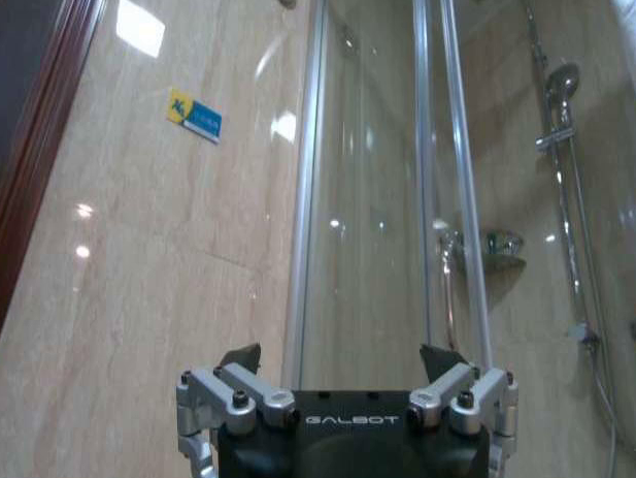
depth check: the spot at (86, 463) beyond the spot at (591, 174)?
No.
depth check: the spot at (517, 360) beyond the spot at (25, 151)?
Yes.
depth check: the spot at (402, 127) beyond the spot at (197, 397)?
Yes.
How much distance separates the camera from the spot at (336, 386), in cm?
66.0 centimeters.
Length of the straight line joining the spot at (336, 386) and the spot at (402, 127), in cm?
41.4 centimeters.
